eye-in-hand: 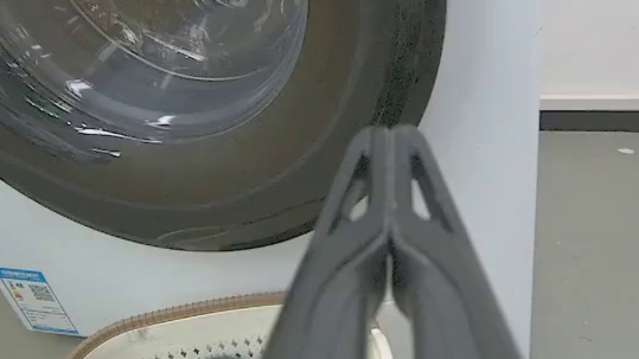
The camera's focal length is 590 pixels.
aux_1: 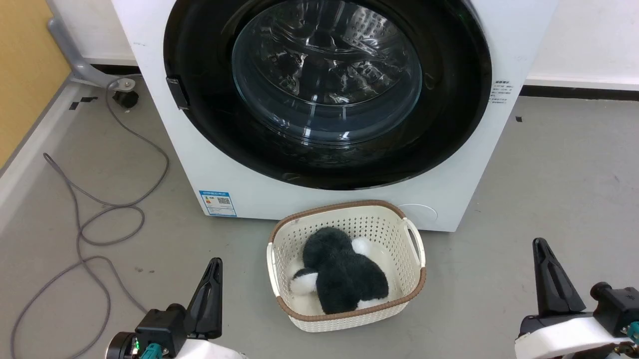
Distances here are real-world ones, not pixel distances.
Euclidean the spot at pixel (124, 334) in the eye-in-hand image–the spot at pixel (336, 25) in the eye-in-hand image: 38.6 cm
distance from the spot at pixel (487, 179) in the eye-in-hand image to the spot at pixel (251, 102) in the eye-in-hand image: 20.4 cm
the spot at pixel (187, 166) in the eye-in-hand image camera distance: 50.7 cm
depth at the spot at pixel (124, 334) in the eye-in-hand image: 59.8 cm
